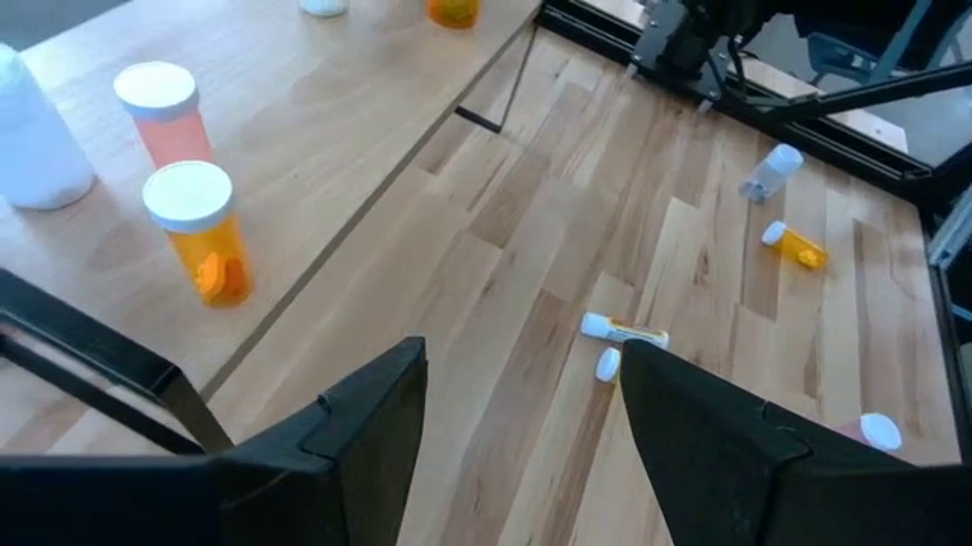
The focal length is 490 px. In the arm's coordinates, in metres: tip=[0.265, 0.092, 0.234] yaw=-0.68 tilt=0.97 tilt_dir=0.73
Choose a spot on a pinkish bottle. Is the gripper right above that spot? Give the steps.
Pinkish bottle: pixel (161, 111)
Where the gripper would land: (420, 526)
Offset right in the image: about -0.125 m
Offset up in the image: about 0.106 m
Image right, in the arm's axes = (cos(yaw), sin(yaw)) = (cos(-0.68), sin(-0.68)) = (0.778, -0.629)
Image up, in the arm's axes = (-sin(yaw), cos(yaw)) = (0.629, 0.778)
Move = offset right * image right + offset up * image up = -0.125 * (0.778, -0.629) + 0.106 * (0.629, 0.778) = (-0.031, 0.161) m
New position = tip + move = (0.265, 0.092) + (-0.031, 0.161) = (0.234, 0.253) m
Distance to move = sqrt((-0.031)^2 + 0.161^2) = 0.164 m
Lined up (within 0.02 m)? 0.164 >= 0.02, so no
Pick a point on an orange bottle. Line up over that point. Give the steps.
Orange bottle: pixel (199, 228)
Where the gripper would land: (420, 526)
Offset right in the image: about -0.098 m
Offset up in the image: about 0.057 m
Image right, in the arm's axes = (cos(yaw), sin(yaw)) = (cos(-0.68), sin(-0.68)) = (0.778, -0.629)
Image up, in the arm's axes = (-sin(yaw), cos(yaw)) = (0.629, 0.778)
Move = offset right * image right + offset up * image up = -0.098 * (0.778, -0.629) + 0.057 * (0.629, 0.778) = (-0.040, 0.106) m
New position = tip + move = (0.265, 0.092) + (-0.040, 0.106) = (0.225, 0.198) m
Distance to move = sqrt((-0.040)^2 + 0.106^2) = 0.113 m
Lined up to begin with (within 0.02 m)? 0.113 >= 0.02, so no
